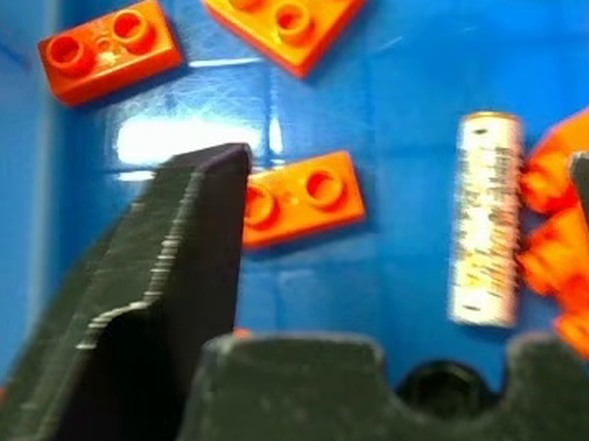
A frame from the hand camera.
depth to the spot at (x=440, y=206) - 0.145 meters
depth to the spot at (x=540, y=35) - 0.149 meters
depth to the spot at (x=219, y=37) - 0.158 meters
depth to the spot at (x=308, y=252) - 0.146 meters
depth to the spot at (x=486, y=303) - 0.130 meters
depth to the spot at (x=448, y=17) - 0.153 meters
